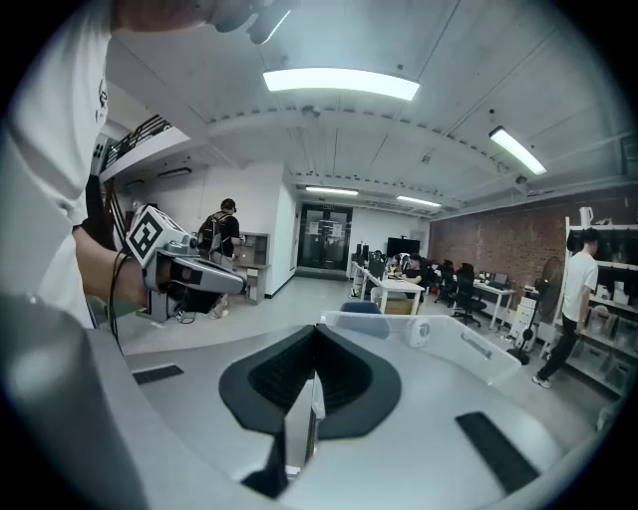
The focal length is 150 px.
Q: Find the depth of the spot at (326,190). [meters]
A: I'd estimate 3.22 m.
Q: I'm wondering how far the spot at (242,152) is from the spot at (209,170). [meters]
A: I'd say 1.14 m.
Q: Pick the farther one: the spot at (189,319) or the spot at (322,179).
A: The spot at (322,179), by depth.
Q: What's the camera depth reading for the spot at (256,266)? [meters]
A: It's roughly 2.56 m from the lens.
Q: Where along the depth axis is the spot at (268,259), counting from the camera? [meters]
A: The camera is 2.84 m from the spot at (268,259).
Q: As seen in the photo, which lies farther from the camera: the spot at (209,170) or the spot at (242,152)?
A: The spot at (209,170), I'd say.
